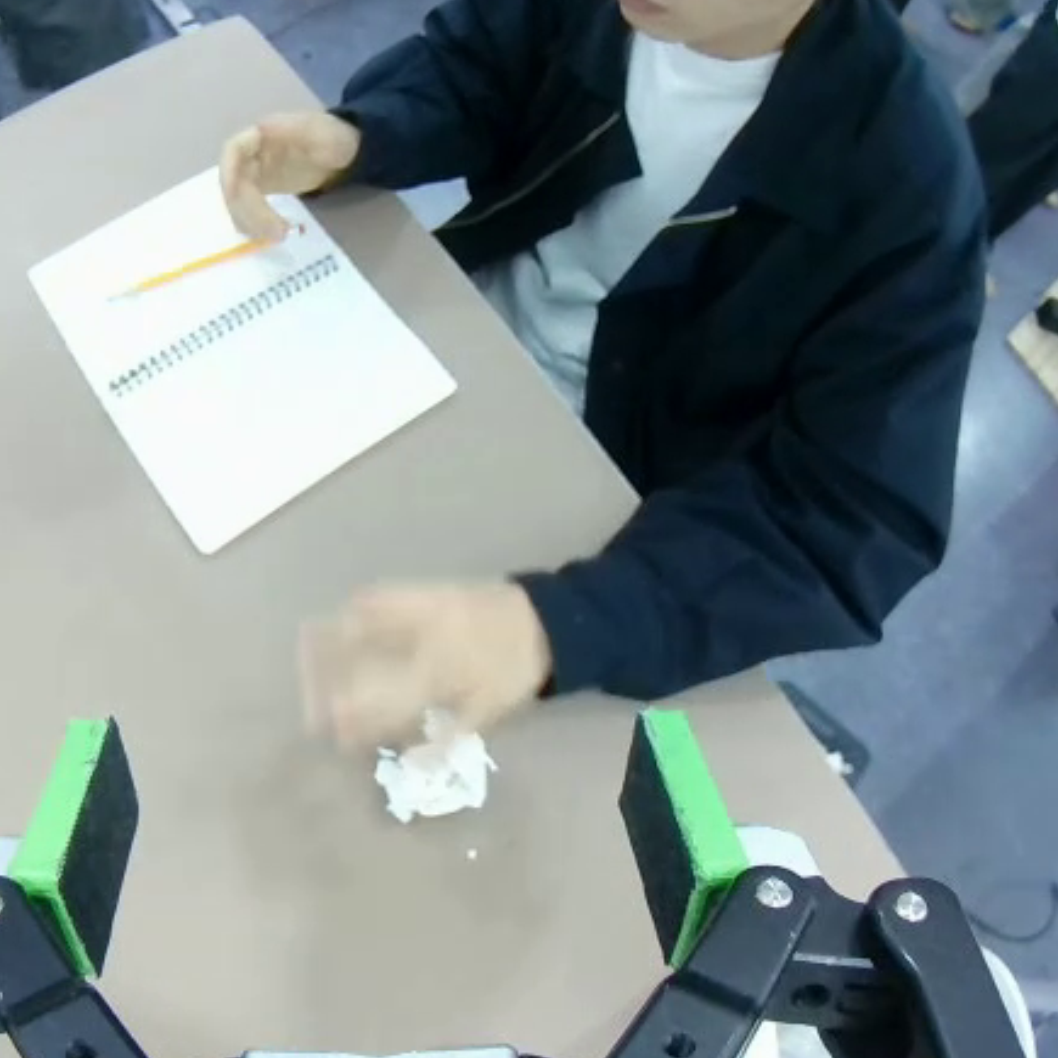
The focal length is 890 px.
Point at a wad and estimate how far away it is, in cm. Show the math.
Position in the image: (436, 777)
Edge pixels: (375, 777), (487, 753)
Apparent size = sqrt((487 - 375)^2 + (777 - 753)^2) = 115 px
Actual size: about 6.9 cm
Depth = focal length * actual size / apparent size = 890 * 6.9 / 115 = 53.4 cm
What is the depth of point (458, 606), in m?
0.467
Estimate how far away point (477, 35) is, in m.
0.649
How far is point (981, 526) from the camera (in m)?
1.642
